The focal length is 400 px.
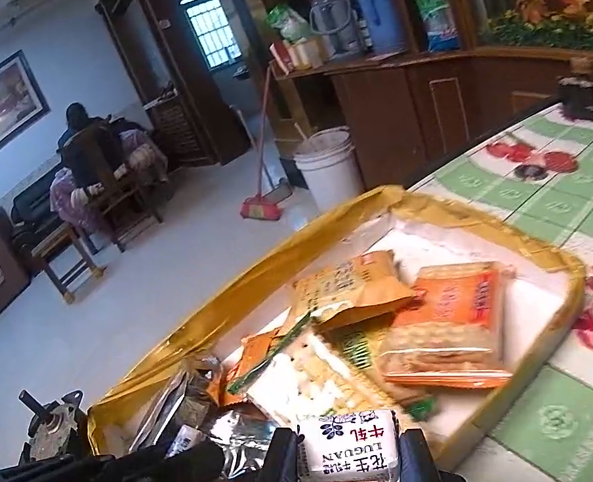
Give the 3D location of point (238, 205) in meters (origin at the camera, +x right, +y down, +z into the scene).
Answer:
(-0.393, -0.248, 2.738)

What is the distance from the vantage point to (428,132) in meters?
1.457

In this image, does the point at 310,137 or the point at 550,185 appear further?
the point at 310,137

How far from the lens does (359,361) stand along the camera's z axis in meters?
0.218

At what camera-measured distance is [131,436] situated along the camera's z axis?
259mm

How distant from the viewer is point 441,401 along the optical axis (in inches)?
7.66

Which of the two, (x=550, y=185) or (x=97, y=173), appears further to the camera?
(x=97, y=173)

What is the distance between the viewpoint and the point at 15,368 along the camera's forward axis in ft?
7.412

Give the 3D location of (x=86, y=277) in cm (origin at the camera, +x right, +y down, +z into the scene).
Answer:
(-168.1, 20.4, 292.1)

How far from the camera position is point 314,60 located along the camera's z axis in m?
1.790

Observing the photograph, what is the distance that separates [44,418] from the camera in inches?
8.84

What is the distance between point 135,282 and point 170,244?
37.4 cm

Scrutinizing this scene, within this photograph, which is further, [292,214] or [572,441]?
[292,214]

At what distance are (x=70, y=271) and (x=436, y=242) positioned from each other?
3305 mm

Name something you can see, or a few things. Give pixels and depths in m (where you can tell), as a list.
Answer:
- white peanut candy [348,448]: 0.106 m
- bench [63,246]

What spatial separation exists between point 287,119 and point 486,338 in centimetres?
223.6

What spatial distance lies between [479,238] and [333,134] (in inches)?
72.76

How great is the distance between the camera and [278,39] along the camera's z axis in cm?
189.0
